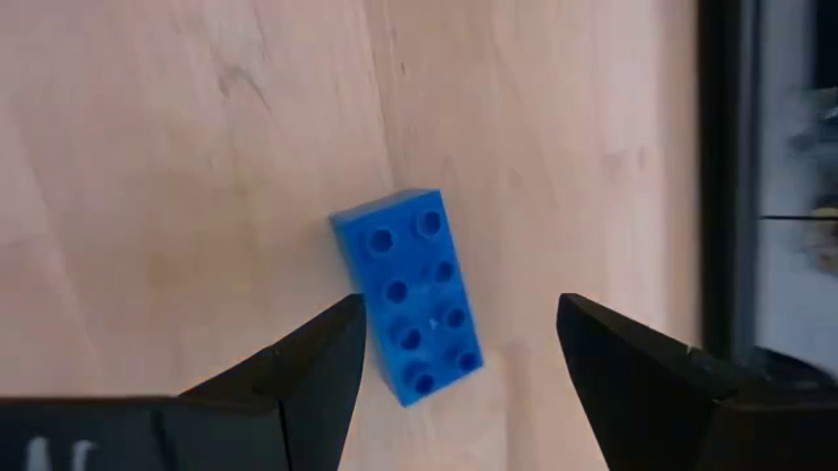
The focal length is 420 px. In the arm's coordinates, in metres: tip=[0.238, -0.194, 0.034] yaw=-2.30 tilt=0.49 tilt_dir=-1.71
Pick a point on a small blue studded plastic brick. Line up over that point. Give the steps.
Small blue studded plastic brick: at (394, 233)
Where the gripper would land: (427, 291)
Gap right in the picture ~ -0.011 m
Gap up in the picture ~ 0.018 m
Picture right, in the arm's axes = (cos(yaw), sin(yaw)) = (cos(-2.30), sin(-2.30)) = (-0.666, -0.746)
Picture up, in the arm's axes = (-sin(yaw), cos(yaw)) = (0.746, -0.666)
Move = gap right * picture right + gap up * picture up = -0.011 * (-0.666, -0.746) + 0.018 * (0.746, -0.666) = (0.021, -0.004) m
Target = tip + move = (0.238, -0.194) + (0.021, -0.004) = (0.259, -0.198) m
Distance to move = sqrt(0.021**2 + (-0.004)**2) = 0.021 m
Already lined up (within 0.02 m)? 0.021 >= 0.02, so no
